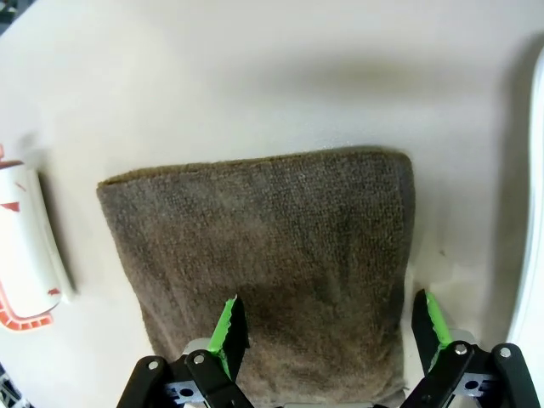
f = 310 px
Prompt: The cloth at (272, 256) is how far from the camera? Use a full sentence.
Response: From the lens, the cloth at (272, 256) is about 14.0 cm away.

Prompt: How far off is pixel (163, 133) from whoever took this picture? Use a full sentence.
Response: The camera is separated from pixel (163, 133) by 14.9 cm.

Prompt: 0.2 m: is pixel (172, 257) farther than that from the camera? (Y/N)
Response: N.

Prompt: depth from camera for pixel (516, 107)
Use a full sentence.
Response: In this image, the depth of pixel (516, 107) is roughly 9.8 cm.

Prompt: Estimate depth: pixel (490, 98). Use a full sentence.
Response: From where the picture was taken, pixel (490, 98) is about 10.1 cm away.

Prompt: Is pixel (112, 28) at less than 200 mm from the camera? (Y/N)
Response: Y.

